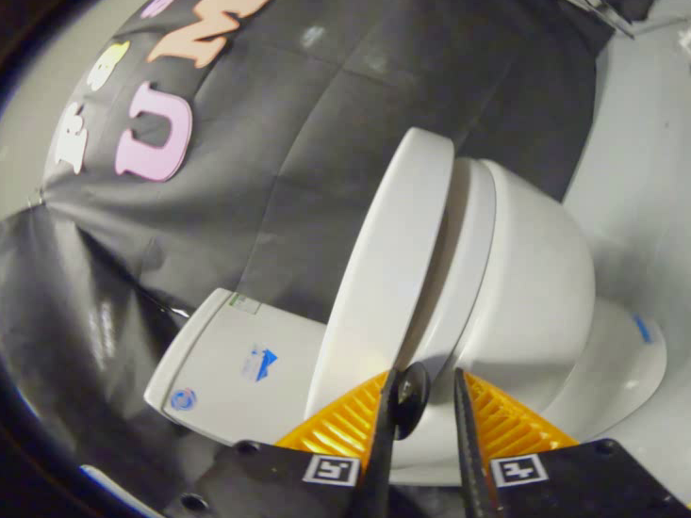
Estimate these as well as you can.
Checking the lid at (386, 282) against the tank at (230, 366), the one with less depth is the lid.
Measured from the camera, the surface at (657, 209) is 32.8 cm away.
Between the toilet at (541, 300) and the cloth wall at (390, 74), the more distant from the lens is the cloth wall.
